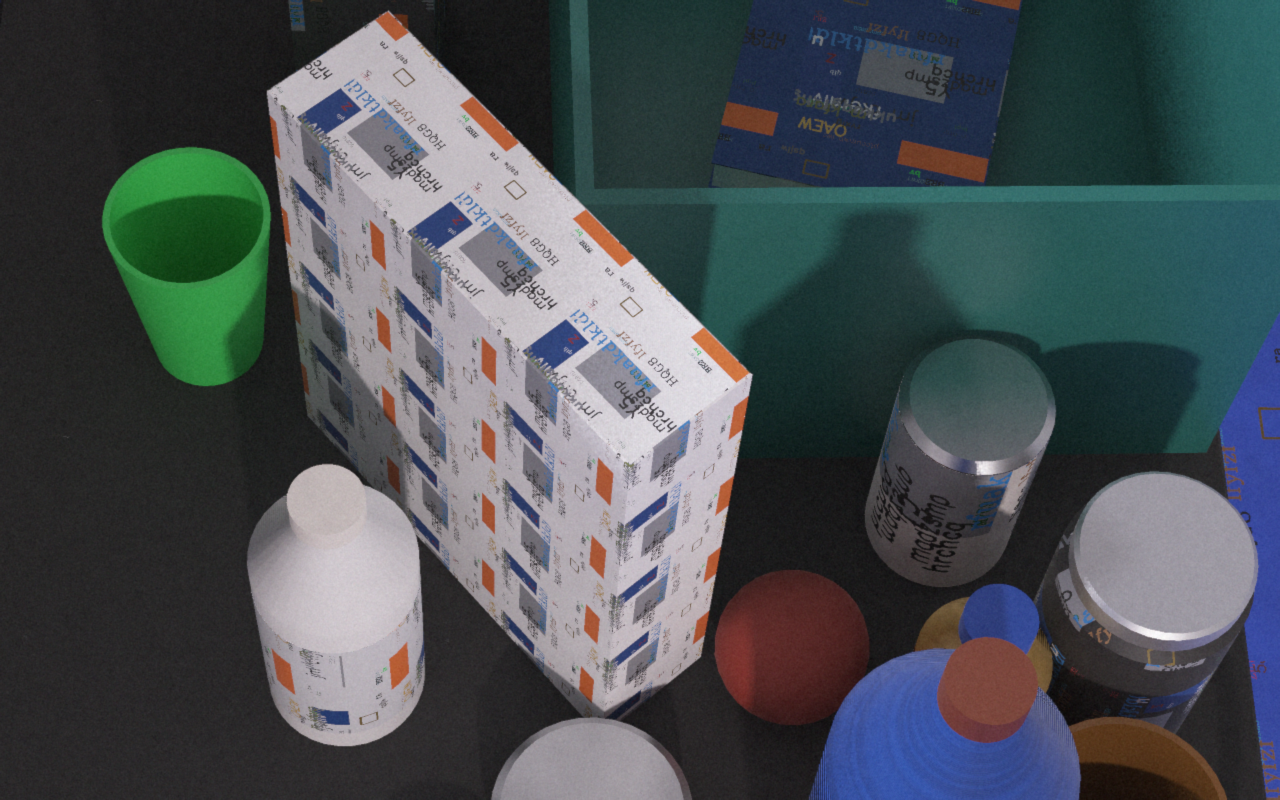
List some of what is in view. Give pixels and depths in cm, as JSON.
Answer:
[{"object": "box", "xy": [505, 369], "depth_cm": 97.9}, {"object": "can", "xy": [958, 460], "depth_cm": 110.5}]

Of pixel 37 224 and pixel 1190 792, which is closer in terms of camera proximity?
pixel 1190 792

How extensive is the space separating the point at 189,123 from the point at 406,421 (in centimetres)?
26.8

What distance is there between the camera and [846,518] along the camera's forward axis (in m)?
1.22

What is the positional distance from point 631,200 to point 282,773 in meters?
0.30

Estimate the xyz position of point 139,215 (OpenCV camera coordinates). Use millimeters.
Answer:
(-222, -82, 1188)

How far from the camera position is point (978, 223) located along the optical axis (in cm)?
106.1

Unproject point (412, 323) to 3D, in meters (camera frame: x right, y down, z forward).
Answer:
(-0.087, -0.029, 1.032)

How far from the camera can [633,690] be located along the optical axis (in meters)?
1.15

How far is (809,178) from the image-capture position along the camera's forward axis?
4.194ft

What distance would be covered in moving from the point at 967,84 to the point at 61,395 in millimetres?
458

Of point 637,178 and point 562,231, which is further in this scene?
point 637,178

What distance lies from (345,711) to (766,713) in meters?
0.18

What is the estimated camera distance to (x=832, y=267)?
108.7 cm

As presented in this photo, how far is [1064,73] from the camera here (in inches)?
52.90

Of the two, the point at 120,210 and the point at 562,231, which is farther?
the point at 120,210

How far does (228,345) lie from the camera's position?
120.5 centimetres

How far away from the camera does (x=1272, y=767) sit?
2.03 meters
